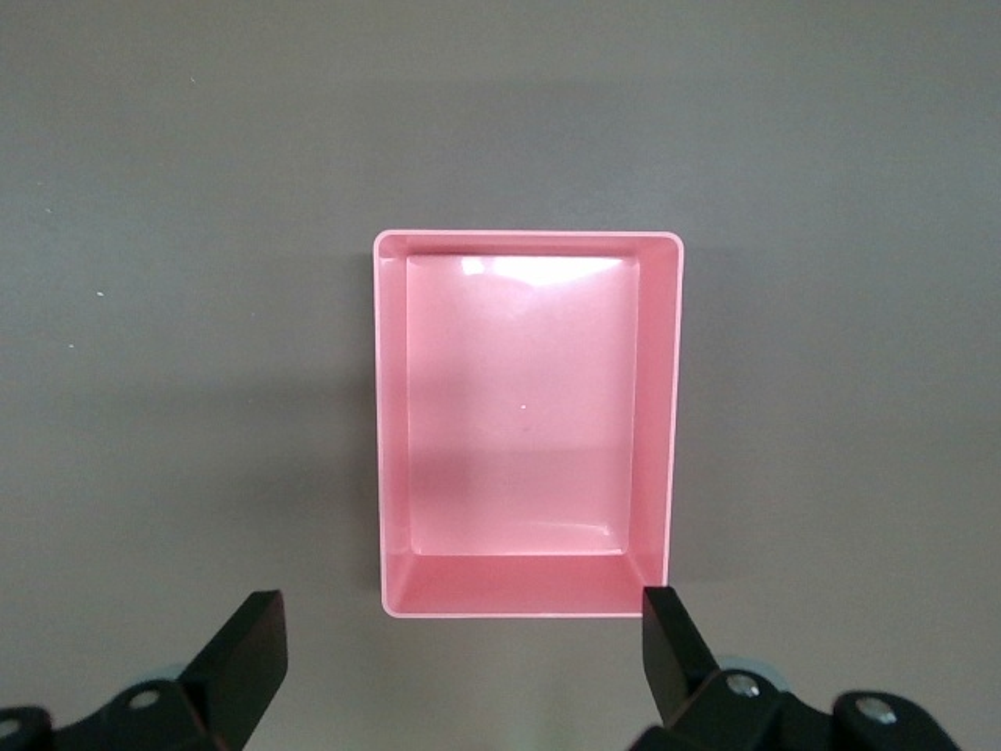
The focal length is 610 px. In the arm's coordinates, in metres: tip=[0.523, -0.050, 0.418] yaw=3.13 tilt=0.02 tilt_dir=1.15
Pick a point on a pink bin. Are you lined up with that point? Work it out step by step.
Pink bin: pixel (526, 344)
Spot straight below the gripper: (491, 382)
Gap right in the picture ~ 0.033 m
Gap up in the picture ~ 0.035 m
Picture right, in the arm's axes = (cos(yaw), sin(yaw)) = (cos(3.13), sin(3.13)) = (-1.000, 0.012)
Picture up, in the arm's axes = (-sin(yaw), cos(yaw)) = (-0.012, -1.000)
Move = gap right * picture right + gap up * picture up = 0.033 * (-1.000, 0.012) + 0.035 * (-0.012, -1.000) = (-0.033, -0.035) m
Target = tip + move = (0.523, -0.050) + (-0.033, -0.035) = (0.490, -0.085) m
Length of the move = sqrt((-0.033)**2 + (-0.035)**2) = 0.048 m
Lined up (within 0.02 m)? 0.048 >= 0.02, so no
